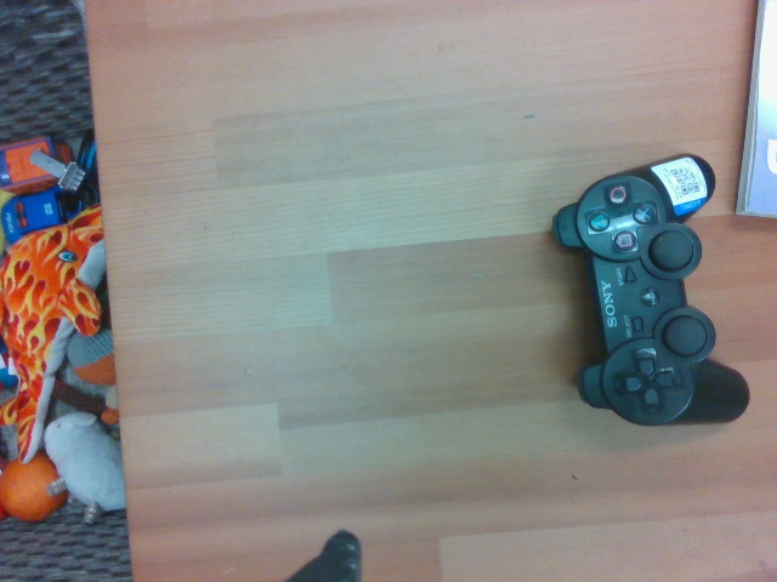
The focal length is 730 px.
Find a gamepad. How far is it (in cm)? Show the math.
Position in the image: (657, 378)
Edge pixels: (628, 171), (668, 422)
Apparent size = √((668 - 628)² + (422 - 171)²) = 254 px
Real size ≈ 13.3 cm
Distance = focal length · real size / apparent size = 730 · 13.3 / 254 = 38.2 cm
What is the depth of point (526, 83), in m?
0.44
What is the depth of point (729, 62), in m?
0.43
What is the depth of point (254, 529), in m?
0.43
